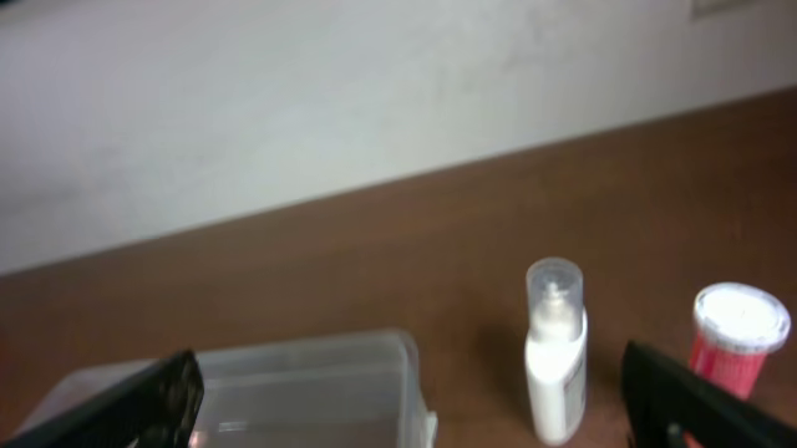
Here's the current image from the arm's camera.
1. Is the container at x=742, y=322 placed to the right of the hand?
Yes.
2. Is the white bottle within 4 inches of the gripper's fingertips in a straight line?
No.
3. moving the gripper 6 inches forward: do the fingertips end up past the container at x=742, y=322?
Yes.
